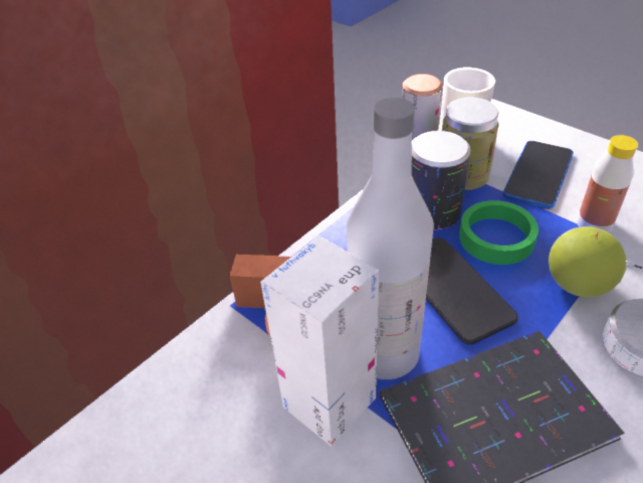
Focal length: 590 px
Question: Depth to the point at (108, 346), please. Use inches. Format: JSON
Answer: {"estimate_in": 43.3}

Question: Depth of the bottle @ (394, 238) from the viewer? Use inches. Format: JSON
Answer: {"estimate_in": 19.1}

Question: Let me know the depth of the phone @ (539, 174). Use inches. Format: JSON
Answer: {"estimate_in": 33.0}

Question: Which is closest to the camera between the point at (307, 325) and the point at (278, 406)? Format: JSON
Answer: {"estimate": "point at (307, 325)"}

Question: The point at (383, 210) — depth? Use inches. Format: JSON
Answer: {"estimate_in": 18.8}

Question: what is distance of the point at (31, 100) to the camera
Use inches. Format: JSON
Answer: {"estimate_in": 31.0}

